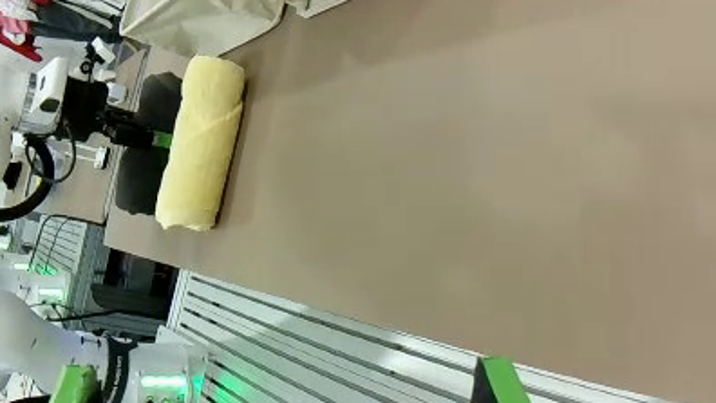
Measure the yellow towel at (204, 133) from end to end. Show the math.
Physical span ≈ 21.5 cm
Edges: (184, 227), (221, 58)
Apparent span = √((221 - 184)² + (227 - 58)²) = 173 px
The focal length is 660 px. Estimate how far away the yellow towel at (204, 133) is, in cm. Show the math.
Distance = focal length × physical span / apparent span = 660 × 21.5 / 173 = 82.0 cm
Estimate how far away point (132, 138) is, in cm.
91.3
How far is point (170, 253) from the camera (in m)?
0.916
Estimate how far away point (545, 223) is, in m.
0.397
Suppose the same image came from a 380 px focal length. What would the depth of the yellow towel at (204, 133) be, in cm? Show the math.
Distance = focal length × physical span / apparent span = 380 × 21.5 / 173 = 47.2 cm
